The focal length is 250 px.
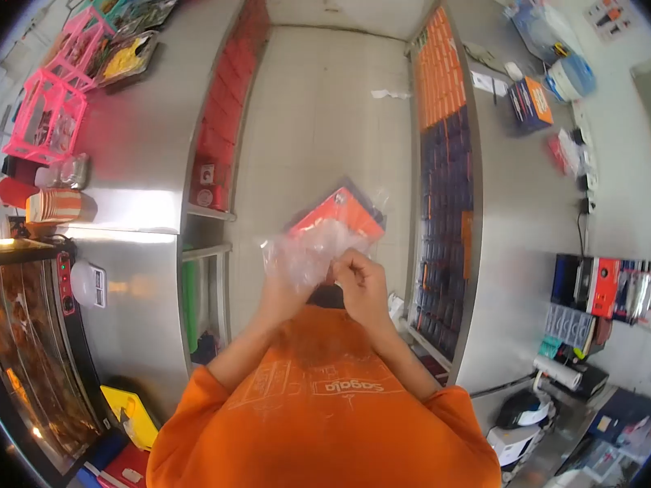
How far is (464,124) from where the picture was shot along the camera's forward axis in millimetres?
845

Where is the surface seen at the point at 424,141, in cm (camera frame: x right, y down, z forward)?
(55.3, -57.5, 123.9)

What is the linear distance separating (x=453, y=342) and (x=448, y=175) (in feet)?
2.406

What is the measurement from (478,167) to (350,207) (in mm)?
561

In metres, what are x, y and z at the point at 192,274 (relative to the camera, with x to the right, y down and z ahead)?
(-0.566, 0.131, 0.949)

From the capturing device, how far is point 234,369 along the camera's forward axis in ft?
1.048

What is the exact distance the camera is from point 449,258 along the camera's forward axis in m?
0.969

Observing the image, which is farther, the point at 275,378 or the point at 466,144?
the point at 466,144

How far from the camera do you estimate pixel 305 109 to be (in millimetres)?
1447

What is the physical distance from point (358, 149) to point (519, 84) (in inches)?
41.62

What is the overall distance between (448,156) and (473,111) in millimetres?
339

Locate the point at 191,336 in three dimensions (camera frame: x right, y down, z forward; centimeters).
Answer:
(-59.2, 40.8, 93.1)

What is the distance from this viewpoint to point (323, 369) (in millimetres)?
308

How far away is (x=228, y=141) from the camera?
3.564 feet

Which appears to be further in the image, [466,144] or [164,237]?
[466,144]

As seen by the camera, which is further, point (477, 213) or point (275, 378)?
point (477, 213)

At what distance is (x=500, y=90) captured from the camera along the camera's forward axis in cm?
63.6

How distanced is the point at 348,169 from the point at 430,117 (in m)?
0.591

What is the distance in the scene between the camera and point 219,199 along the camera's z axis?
1119 mm

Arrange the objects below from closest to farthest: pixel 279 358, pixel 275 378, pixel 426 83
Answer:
pixel 275 378
pixel 279 358
pixel 426 83

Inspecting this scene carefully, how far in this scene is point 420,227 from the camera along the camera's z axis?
128.9 centimetres

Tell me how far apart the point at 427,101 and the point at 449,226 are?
0.797 metres

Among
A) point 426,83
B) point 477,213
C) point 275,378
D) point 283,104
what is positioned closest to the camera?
point 275,378
